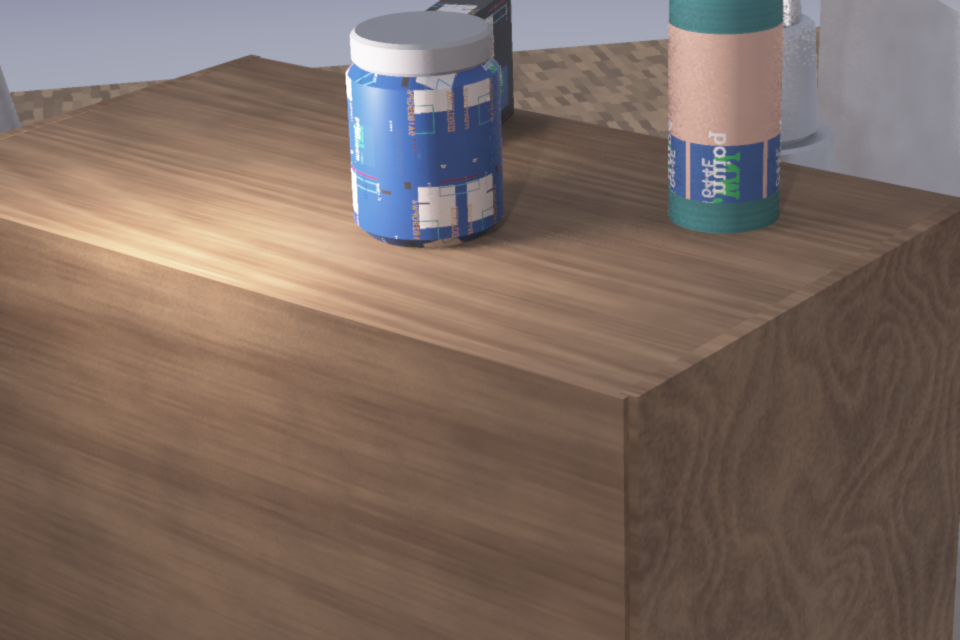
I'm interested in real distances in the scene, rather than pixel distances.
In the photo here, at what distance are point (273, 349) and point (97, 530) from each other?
0.628 ft

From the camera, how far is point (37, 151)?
1.16 m

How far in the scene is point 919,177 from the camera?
1.51m

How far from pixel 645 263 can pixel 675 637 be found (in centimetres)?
17.5

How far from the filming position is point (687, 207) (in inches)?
39.75

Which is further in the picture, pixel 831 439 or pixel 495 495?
pixel 831 439

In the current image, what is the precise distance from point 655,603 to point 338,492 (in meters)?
0.16

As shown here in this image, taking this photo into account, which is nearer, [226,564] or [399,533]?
[399,533]

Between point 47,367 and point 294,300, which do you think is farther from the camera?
point 47,367

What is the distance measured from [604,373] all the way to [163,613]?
0.33 meters

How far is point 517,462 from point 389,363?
74 mm

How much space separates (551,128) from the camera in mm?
1169

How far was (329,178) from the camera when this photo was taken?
110.1 cm

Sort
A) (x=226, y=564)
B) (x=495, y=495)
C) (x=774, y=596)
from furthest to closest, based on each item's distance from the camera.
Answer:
(x=226, y=564), (x=774, y=596), (x=495, y=495)

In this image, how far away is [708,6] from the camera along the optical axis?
0.97 meters

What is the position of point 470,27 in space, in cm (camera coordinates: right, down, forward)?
(-0.4, -13.5, 98.8)

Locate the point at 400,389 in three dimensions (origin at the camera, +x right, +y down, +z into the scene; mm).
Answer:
(-34, 30, 915)

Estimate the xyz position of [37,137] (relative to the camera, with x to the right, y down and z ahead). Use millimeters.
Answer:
(-244, -101, 1184)

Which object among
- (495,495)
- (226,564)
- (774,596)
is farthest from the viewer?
(226,564)

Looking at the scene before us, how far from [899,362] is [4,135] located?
50.9 centimetres

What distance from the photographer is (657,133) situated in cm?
533.5

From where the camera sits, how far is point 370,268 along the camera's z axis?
3.208 feet

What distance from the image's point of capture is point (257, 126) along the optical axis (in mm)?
1190
